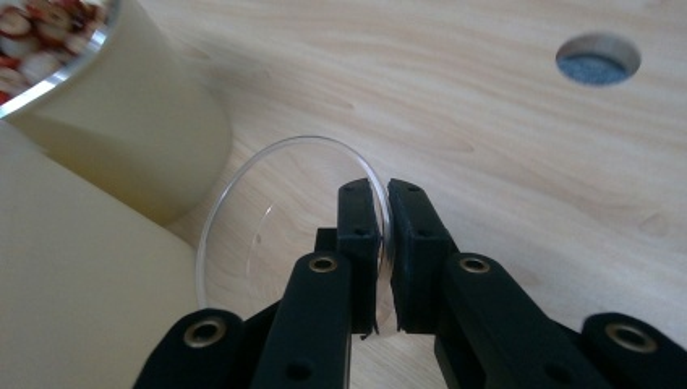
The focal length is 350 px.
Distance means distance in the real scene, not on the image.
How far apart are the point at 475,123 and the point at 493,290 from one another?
0.656 ft

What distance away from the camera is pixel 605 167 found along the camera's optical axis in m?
0.208

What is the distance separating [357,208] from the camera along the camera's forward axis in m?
0.094

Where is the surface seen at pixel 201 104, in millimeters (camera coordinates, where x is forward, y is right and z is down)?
(262, -105, -68)

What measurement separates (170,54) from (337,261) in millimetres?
222

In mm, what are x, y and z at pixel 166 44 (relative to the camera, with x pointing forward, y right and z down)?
(232, -117, -100)

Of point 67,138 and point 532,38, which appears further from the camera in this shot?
point 532,38

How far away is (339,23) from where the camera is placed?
326mm

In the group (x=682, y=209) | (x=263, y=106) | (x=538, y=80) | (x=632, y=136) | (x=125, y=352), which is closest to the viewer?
(x=125, y=352)

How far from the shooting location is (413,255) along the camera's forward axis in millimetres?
80

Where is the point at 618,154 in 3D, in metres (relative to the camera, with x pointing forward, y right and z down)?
(0.210, 0.166, -0.025)

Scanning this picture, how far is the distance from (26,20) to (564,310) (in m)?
0.339

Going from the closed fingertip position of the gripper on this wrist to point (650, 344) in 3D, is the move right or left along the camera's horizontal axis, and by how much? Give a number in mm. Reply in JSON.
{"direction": "right", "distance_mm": 40}

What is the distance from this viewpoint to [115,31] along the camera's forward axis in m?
0.179

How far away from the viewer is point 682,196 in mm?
191

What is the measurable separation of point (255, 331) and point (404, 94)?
23.8 cm

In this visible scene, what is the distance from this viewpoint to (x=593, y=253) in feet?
0.624

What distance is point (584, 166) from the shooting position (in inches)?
8.35

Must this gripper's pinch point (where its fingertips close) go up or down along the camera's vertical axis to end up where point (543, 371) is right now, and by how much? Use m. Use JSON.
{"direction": "down", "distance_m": 0.016}

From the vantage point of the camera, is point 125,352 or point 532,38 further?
point 532,38

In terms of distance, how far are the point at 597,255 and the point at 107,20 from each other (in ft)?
0.937

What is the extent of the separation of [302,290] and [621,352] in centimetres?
5.3

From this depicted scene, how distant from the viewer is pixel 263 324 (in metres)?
0.068

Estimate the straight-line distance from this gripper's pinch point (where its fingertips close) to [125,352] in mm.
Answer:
140

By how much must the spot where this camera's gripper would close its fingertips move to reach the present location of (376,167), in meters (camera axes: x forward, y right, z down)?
(0.136, 0.015, -0.028)

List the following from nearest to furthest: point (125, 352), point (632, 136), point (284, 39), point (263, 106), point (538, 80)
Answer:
point (125, 352) → point (632, 136) → point (538, 80) → point (263, 106) → point (284, 39)

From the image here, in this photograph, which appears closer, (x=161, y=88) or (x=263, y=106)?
(x=161, y=88)
